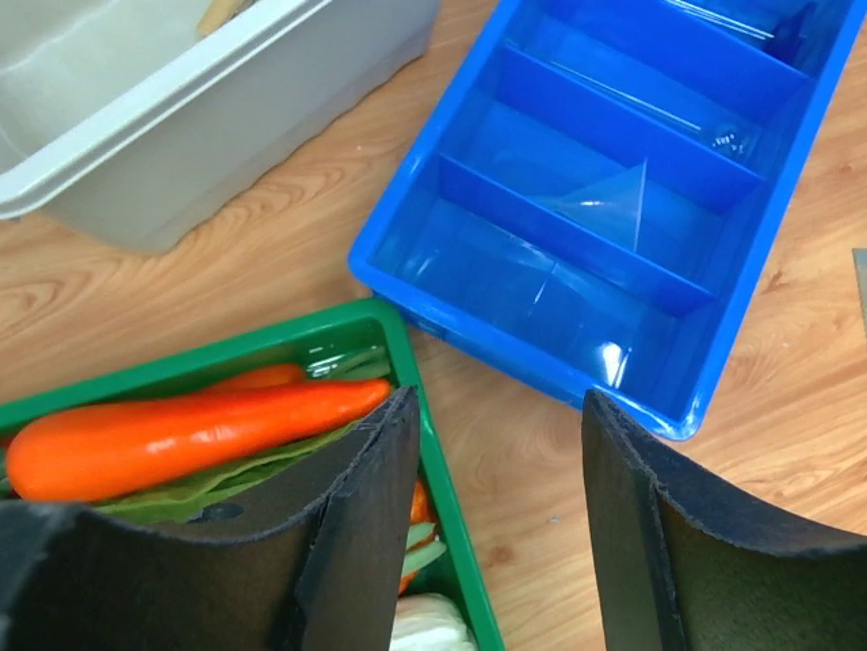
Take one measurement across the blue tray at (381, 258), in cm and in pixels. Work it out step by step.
Real size: about 19.8 cm
Edge pixels: (445, 91), (779, 226)
Size in the image = sqrt((779 - 445)^2 + (226 - 91)^2) = 360 px
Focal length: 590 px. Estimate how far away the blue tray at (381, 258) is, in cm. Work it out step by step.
Depth = focal length * real size / size in the image = 590 * 19.8 / 360 = 32.5 cm
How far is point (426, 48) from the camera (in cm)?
40.6
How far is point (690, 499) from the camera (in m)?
0.08
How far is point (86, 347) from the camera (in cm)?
35.2
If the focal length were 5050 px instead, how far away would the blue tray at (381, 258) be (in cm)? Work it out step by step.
Depth = focal length * real size / size in the image = 5050 * 19.8 / 360 = 277.8 cm
